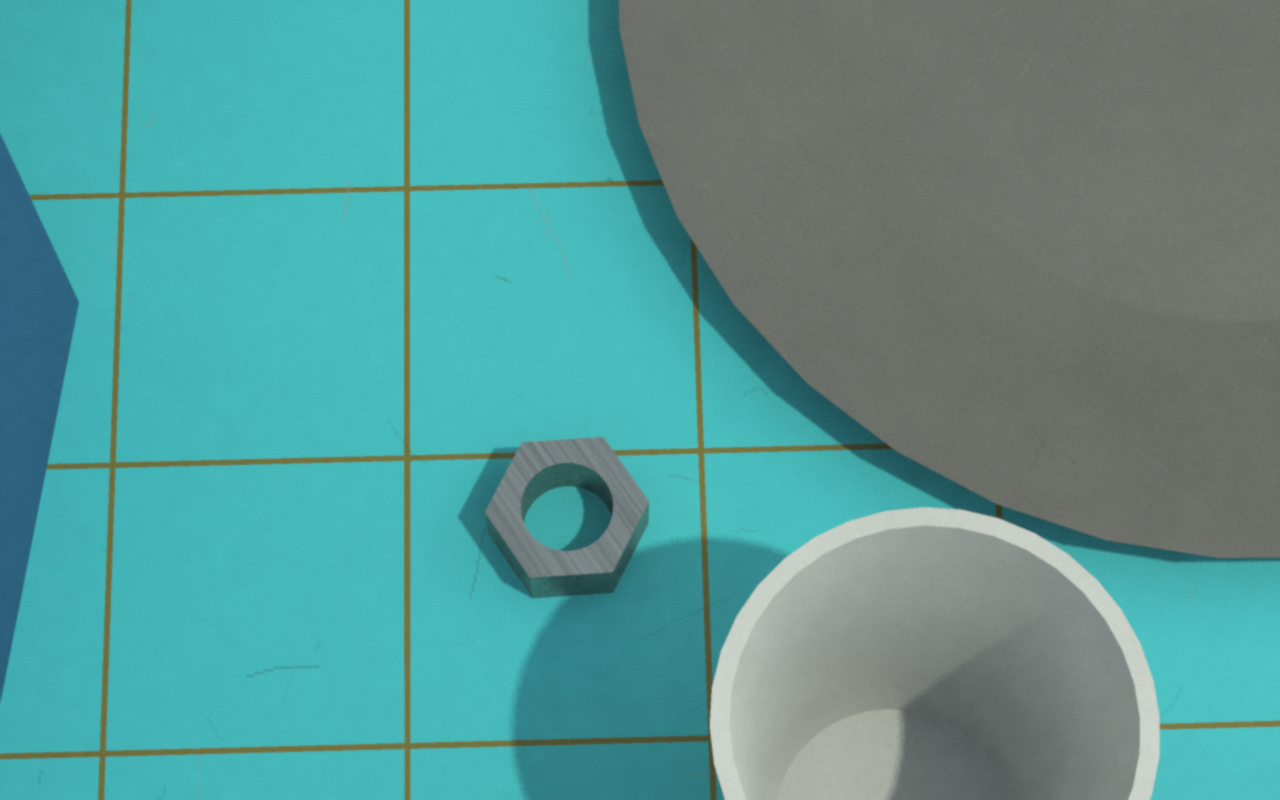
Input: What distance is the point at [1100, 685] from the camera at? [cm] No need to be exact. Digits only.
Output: 47
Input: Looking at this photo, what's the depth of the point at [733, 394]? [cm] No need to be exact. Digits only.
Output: 56
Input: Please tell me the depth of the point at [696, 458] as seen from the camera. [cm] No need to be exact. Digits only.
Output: 56
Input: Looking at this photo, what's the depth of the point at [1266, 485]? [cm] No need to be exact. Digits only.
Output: 54
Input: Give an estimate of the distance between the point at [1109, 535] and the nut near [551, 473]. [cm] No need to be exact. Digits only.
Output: 10
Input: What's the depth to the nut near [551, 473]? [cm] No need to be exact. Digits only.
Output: 55
